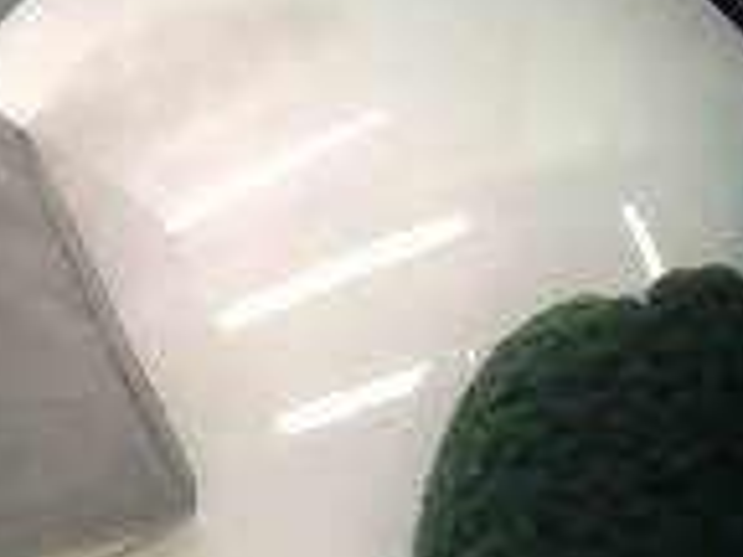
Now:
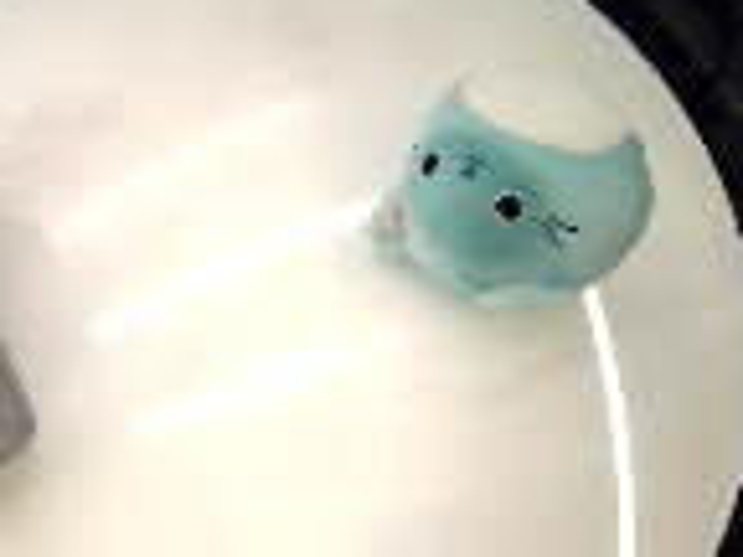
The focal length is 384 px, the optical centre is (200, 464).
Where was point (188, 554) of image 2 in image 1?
out of view
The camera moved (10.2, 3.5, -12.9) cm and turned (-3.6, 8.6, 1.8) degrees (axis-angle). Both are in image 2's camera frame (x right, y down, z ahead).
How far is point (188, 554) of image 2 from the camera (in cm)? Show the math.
Same point in image 1: out of view, so can't triangulate
Depth by eye: about 24.9 cm
